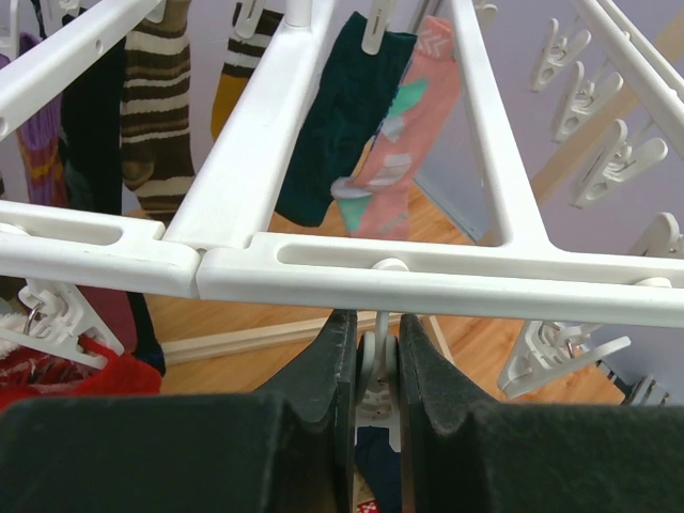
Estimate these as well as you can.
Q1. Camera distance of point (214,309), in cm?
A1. 64.6 centimeters

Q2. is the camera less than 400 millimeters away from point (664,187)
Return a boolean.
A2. False

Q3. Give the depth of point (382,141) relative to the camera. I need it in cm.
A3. 44.1 centimeters

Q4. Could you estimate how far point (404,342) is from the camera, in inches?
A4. 4.3 inches

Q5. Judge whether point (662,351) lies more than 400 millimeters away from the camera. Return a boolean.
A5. True

